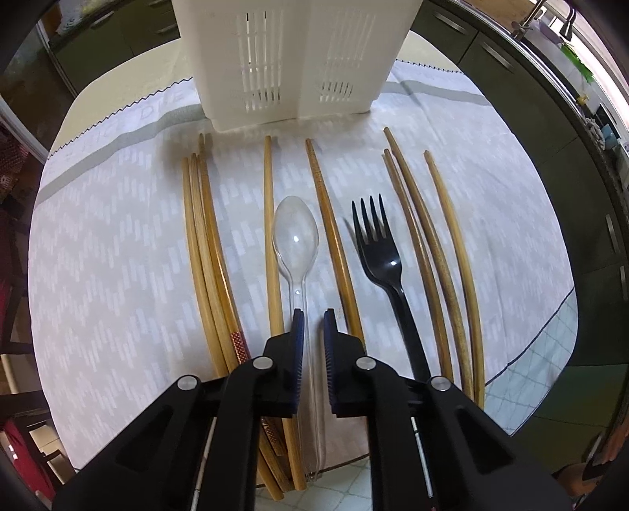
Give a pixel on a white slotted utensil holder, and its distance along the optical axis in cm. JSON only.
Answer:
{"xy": [291, 63], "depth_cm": 11.0}

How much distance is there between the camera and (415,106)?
18.9 centimetres

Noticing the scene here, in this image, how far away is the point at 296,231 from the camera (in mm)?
144

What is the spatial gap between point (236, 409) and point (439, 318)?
13.5cm

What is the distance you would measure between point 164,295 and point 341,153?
15.2 cm

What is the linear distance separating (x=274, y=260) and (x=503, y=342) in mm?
192

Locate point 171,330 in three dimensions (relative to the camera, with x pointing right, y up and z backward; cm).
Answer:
(-8.4, -4.4, -12.1)

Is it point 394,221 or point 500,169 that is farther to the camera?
point 500,169

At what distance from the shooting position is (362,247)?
0.477ft

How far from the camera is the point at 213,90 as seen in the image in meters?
0.11

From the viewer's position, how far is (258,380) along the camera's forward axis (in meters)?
0.07

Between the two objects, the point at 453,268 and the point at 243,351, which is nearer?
the point at 243,351

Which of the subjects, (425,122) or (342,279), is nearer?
(342,279)

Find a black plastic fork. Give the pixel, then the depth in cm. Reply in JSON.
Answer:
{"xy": [383, 260], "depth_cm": 14.5}

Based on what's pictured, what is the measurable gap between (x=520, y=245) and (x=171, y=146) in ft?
1.04

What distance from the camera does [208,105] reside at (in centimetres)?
12.5

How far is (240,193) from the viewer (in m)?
0.15

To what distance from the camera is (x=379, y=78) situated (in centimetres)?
13.4

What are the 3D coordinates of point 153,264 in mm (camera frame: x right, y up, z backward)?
(-100, -4, -129)

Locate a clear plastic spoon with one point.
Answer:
(296, 236)
